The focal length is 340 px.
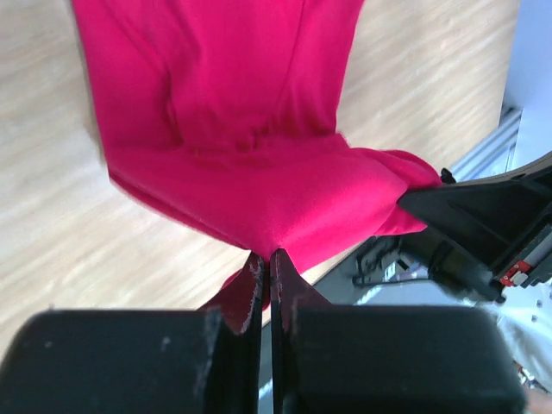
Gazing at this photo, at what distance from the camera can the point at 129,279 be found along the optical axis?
0.286 metres

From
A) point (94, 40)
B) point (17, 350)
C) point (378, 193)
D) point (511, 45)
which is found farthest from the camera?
point (511, 45)

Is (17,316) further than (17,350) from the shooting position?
Yes

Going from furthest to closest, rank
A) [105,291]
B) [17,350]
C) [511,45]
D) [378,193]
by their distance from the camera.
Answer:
[511,45]
[105,291]
[378,193]
[17,350]

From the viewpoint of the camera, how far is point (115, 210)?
254mm

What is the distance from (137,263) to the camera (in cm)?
28.4

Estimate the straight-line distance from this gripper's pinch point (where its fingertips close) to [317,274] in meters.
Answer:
0.306

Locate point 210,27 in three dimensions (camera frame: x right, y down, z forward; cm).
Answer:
(-4.5, -12.3, 22.8)

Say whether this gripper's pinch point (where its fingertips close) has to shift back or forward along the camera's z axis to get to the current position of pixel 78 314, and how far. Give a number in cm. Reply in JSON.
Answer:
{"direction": "back", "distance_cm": 11.6}

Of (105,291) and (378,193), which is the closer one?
(378,193)

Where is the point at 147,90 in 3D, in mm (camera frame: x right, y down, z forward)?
(-86, -79, 225)

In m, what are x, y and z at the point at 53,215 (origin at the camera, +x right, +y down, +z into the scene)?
(-0.153, 0.004, 0.230)

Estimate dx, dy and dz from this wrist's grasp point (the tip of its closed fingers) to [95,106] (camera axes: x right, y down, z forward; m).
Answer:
(-0.112, -0.083, 0.064)

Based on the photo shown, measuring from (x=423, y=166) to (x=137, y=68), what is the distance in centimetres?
21.6

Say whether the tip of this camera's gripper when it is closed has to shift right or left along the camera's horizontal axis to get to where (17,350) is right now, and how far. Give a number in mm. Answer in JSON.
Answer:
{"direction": "left", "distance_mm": 20}

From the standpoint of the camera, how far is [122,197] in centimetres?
25.3

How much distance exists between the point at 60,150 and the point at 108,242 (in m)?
0.079

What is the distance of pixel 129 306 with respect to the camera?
0.976ft

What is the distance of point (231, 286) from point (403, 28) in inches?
13.87

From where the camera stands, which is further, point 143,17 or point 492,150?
point 492,150

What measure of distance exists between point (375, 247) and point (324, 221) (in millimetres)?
305

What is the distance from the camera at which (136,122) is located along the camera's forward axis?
230 mm

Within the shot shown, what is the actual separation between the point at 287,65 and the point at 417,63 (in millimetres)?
191

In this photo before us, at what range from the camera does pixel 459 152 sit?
1.713 feet

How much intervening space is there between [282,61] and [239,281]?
8.65 inches

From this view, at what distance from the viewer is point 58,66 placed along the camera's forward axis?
7.76 inches

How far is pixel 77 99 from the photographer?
21.0cm
